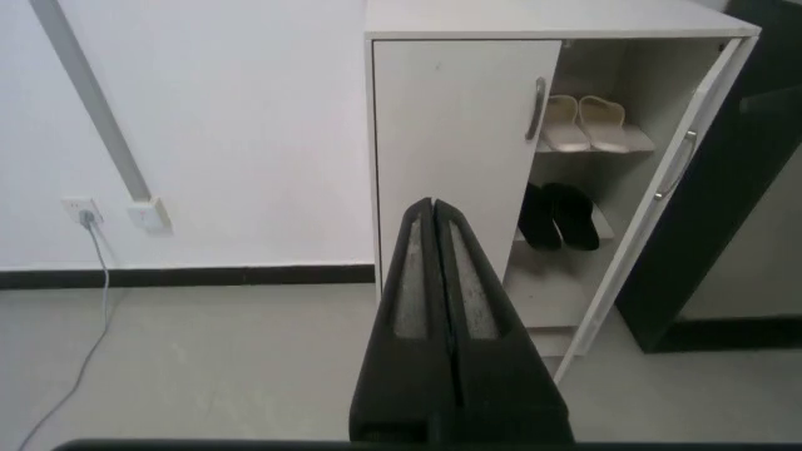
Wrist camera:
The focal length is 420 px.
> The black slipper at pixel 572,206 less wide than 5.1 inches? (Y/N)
Y
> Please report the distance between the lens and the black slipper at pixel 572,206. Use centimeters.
Its depth is about 74 centimeters.
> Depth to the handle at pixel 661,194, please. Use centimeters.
59 centimeters, roughly.
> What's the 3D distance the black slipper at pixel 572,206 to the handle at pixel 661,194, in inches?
Approximately 7 inches.
